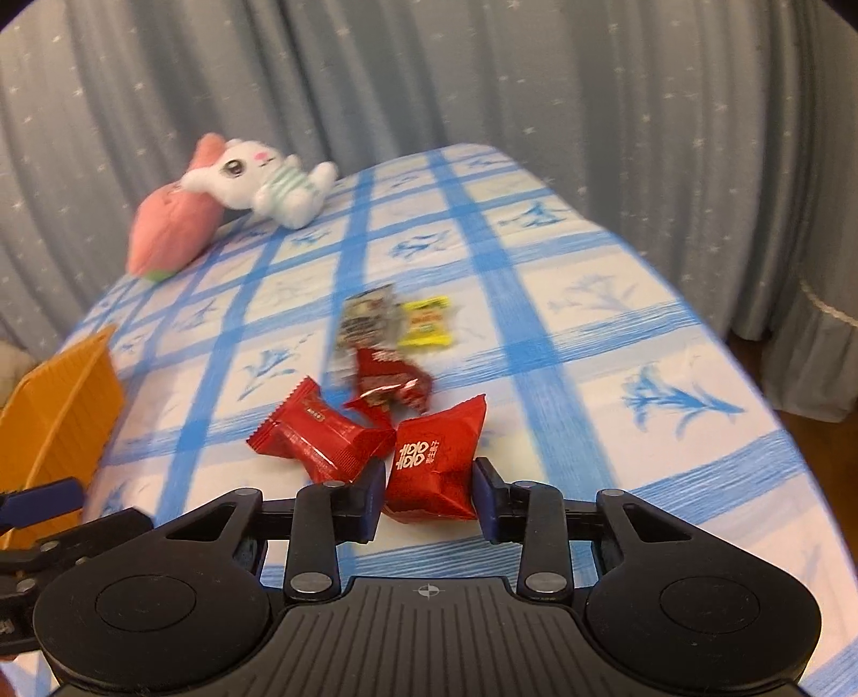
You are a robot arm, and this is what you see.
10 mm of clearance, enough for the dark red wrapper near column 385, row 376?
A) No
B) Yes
A
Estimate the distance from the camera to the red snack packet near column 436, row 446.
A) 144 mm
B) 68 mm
A
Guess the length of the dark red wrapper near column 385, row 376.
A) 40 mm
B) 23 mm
A
